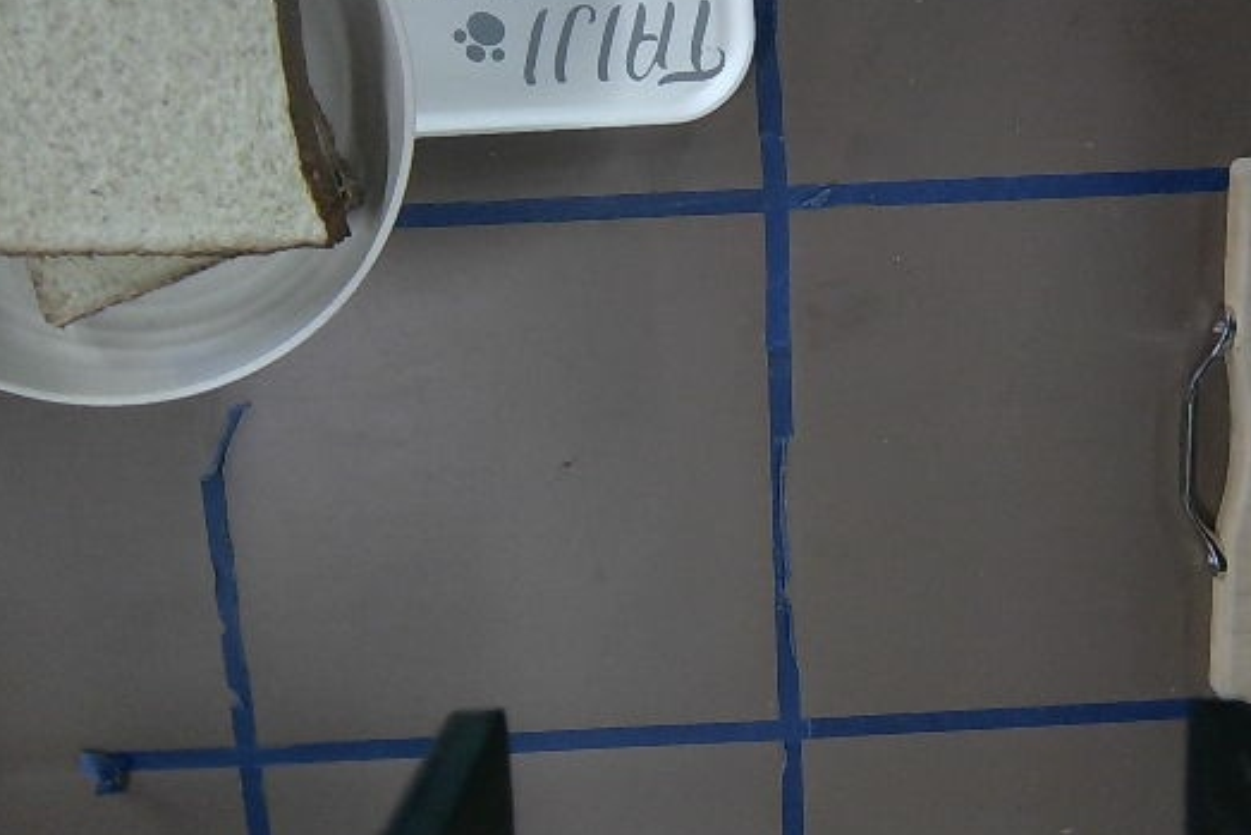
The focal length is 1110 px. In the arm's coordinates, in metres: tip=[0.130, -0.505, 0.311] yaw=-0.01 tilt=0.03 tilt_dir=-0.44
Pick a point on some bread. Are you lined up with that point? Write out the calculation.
Bread: at (149, 99)
Spot straight below the gripper: (771, 374)
Offset right in the image ≈ -0.163 m
Offset up in the image ≈ 0.104 m
Image right, in the arm's axes = (cos(yaw), sin(yaw)) = (cos(-0.01), sin(-0.01)) = (1.000, -0.010)
Image up, in the arm's axes = (-sin(yaw), cos(yaw)) = (0.010, 1.000)
Move = offset right × image right + offset up × image up = -0.163 × (1.000, -0.010) + 0.104 × (0.010, 1.000) = (-0.162, 0.106) m
New position = tip + move = (0.130, -0.505) + (-0.162, 0.106) = (-0.032, -0.399) m
Length of the move = √((-0.162)² + 0.106²) = 0.194 m
Lined up (within 0.02 m)? 0.194 ≥ 0.02, so no
